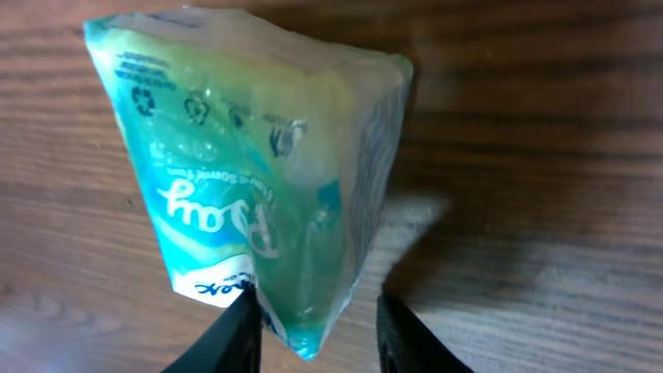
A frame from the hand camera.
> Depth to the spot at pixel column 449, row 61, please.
2.4 inches.
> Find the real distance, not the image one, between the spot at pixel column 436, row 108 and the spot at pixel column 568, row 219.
1.4 inches.
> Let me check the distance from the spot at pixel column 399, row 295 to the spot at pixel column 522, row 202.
1.7 inches.
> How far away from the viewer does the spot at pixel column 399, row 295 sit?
3.8 inches.
